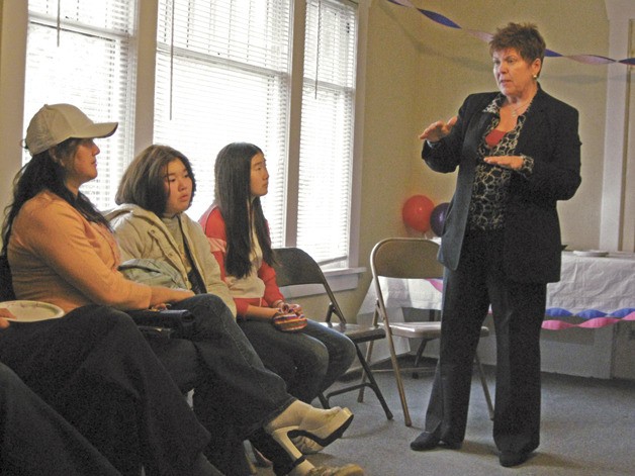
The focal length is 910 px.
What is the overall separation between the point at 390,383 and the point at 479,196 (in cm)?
177

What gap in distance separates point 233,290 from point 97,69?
3.38 ft

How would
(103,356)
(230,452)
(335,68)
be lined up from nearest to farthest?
(103,356), (230,452), (335,68)

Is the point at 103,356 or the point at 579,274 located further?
the point at 579,274

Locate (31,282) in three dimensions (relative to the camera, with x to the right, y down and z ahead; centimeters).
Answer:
(-80, 12, 254)

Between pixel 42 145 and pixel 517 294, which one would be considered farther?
pixel 517 294

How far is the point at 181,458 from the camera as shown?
2.33 metres

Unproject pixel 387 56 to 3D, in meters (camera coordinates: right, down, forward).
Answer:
(0.43, -1.12, 5.62)

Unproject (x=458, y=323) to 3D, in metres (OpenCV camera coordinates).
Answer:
(0.54, 0.33, 3.51)

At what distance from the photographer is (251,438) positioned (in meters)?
2.81

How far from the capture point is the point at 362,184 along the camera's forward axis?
546 centimetres

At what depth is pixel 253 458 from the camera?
345 cm

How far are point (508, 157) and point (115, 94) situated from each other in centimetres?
158

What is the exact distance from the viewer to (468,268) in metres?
3.44

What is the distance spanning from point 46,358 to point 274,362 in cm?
109

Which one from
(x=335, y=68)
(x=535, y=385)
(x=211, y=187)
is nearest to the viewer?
(x=535, y=385)

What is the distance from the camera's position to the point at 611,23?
17.6ft

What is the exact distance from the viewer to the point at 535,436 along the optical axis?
3.45 m

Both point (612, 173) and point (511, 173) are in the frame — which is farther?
point (612, 173)

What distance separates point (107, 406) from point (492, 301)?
1.67 meters

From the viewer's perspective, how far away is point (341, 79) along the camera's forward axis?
5234 mm

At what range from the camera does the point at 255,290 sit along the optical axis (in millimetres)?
3430

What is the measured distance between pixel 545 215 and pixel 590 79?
2.40 metres
